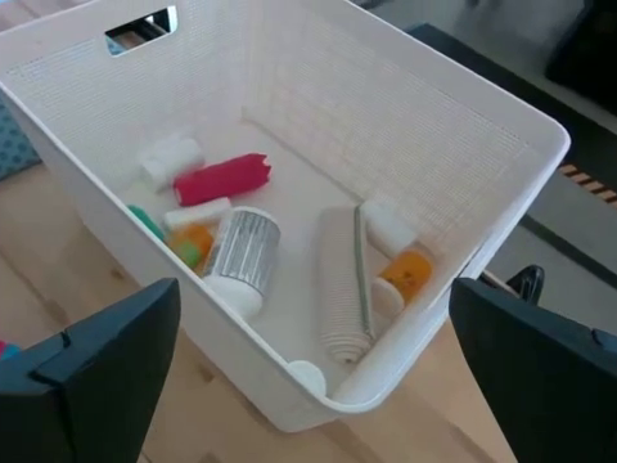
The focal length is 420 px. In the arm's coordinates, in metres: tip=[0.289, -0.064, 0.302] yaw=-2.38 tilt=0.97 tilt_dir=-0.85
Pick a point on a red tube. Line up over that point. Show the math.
Red tube: pixel (221, 179)
Where the gripper would land: (276, 458)
Offset right in the image ≈ -0.070 m
Offset up in the image ≈ 0.283 m
Image right, in the arm's axes = (cos(yaw), sin(yaw)) = (cos(-2.38), sin(-2.38)) = (-0.724, -0.690)
Image up, in the arm's axes = (-sin(yaw), cos(yaw)) = (0.690, -0.724)
Move = offset right × image right + offset up × image up = -0.070 × (-0.724, -0.690) + 0.283 × (0.690, -0.724) = (0.246, -0.157) m
Goal = tip + move = (0.289, -0.064) + (0.246, -0.157) = (0.535, -0.221) m
Length of the move = √(0.246² + (-0.157)²) = 0.292 m
Lined up before moving (within 0.02 m)? 0.292 ≥ 0.02, so no
